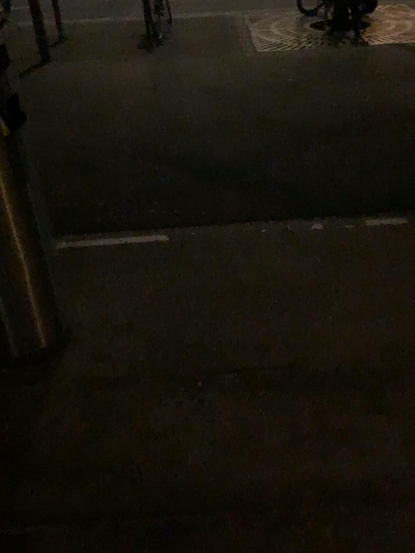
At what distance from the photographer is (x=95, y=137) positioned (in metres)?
4.36

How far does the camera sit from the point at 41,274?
208 centimetres

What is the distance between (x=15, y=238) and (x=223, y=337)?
2.52 ft

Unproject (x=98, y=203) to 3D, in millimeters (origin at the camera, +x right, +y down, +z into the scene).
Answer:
(-609, -410, 3516)

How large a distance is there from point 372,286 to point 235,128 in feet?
7.44

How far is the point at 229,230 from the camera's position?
2823mm

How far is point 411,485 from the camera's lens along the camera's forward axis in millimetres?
1660

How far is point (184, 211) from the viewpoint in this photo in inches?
132

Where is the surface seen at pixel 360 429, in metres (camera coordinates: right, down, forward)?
(0.44, 0.43, 1.82)

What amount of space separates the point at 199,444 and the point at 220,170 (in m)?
2.26

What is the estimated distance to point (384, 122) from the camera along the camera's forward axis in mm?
4295

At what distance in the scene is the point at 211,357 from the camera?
212 centimetres

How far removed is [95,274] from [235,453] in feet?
3.63

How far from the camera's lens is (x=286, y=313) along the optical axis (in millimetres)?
2290

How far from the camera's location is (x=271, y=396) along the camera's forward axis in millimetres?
1955

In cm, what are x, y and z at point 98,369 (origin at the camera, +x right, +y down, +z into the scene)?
(-36, 31, 212)

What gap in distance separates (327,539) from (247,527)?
20 cm
